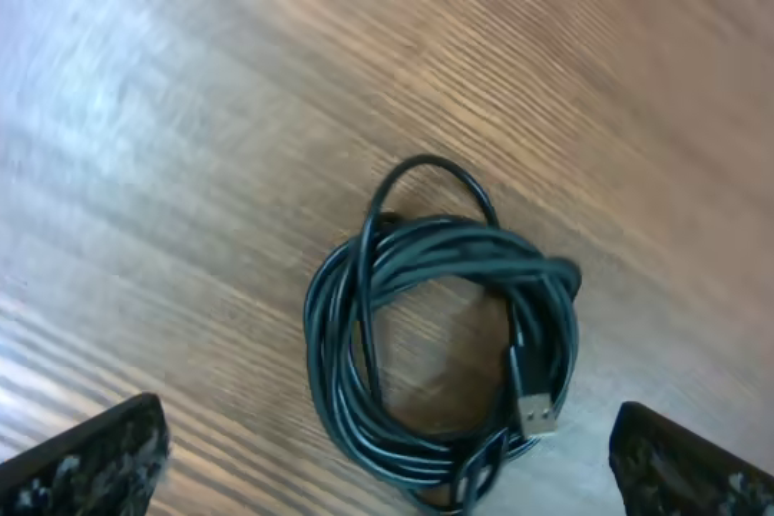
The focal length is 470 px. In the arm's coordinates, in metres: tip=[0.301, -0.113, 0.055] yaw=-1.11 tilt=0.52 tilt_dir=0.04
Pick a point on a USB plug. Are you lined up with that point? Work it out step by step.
USB plug: pixel (538, 410)
Going straight down, the gripper lands at: (353, 368)
Offset right in the picture ≈ 0.060 m
Offset up in the picture ≈ -0.015 m
Picture right, in the arm's axes = (cos(yaw), sin(yaw)) = (cos(-1.11), sin(-1.11)) = (0.445, -0.896)
Picture up, in the arm's axes = (-sin(yaw), cos(yaw)) = (0.896, 0.445)
Move = offset right * picture right + offset up * picture up = 0.060 * (0.445, -0.896) + (-0.015) * (0.896, 0.445) = (0.013, -0.060) m
Target = tip + move = (0.301, -0.113) + (0.013, -0.060) = (0.314, -0.173) m
Length of the move = sqrt(0.013^2 + (-0.060)^2) = 0.061 m
Lined up (within 0.02 m)? 0.061 >= 0.02, so no
